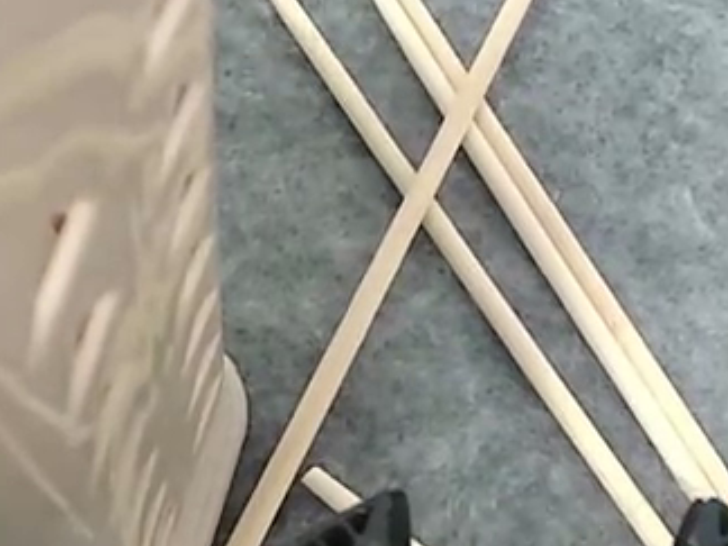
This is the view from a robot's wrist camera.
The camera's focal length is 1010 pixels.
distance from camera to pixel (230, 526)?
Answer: 0.202 m.
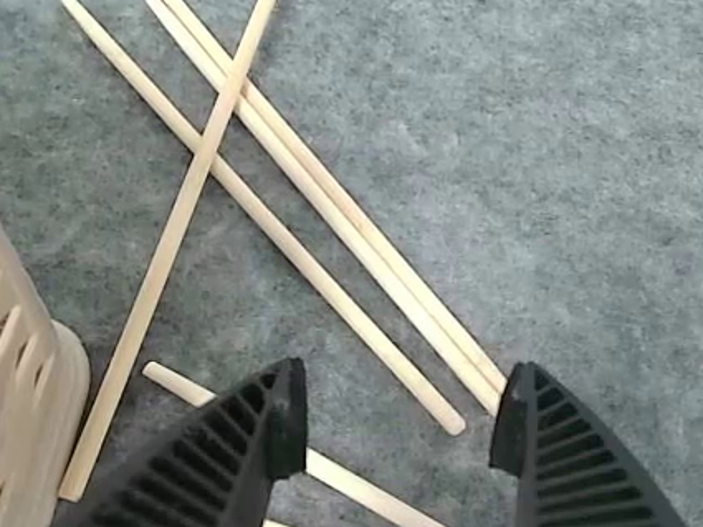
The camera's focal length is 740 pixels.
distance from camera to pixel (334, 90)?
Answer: 0.267 m.
